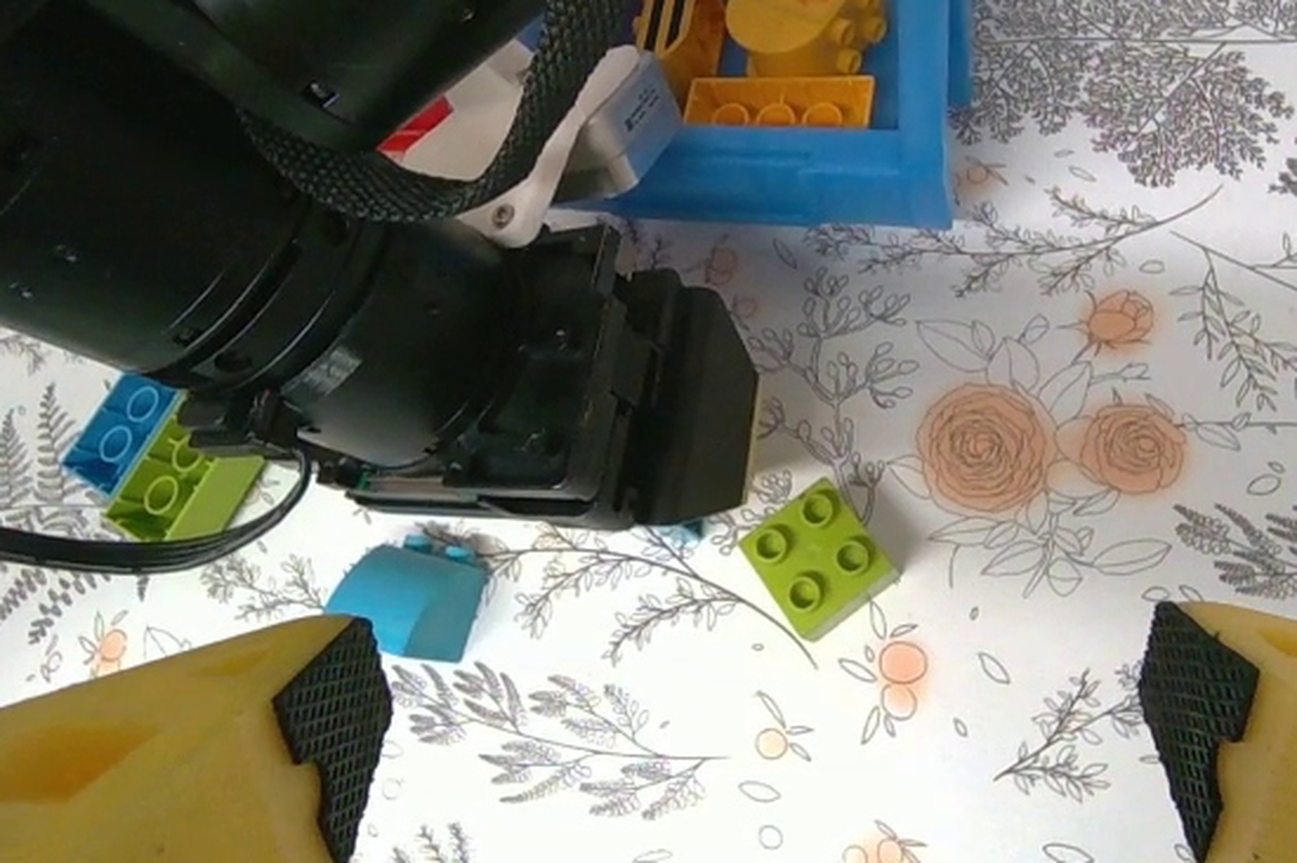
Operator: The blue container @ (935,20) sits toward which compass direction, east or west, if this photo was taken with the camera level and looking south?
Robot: West.
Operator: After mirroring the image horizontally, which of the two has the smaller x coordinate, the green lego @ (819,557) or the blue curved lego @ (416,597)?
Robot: The green lego.
